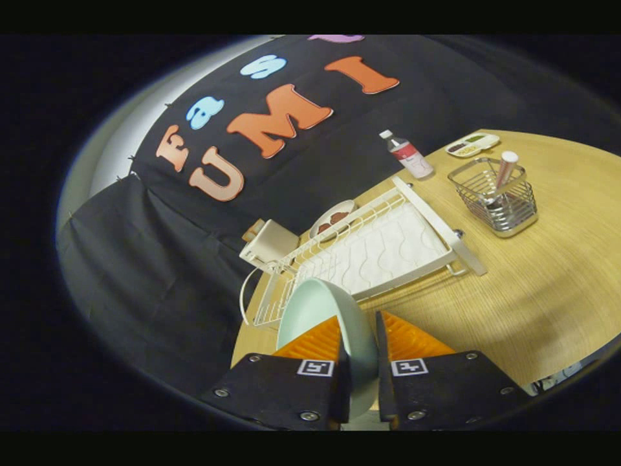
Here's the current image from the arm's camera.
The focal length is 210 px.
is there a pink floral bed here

No.

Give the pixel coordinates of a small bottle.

(407, 154)

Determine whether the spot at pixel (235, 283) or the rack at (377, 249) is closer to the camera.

rack at (377, 249)

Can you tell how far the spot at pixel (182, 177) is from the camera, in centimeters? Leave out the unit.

95.0

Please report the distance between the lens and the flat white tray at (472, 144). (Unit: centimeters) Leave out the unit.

38.4

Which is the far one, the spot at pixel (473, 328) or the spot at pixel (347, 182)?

spot at pixel (347, 182)

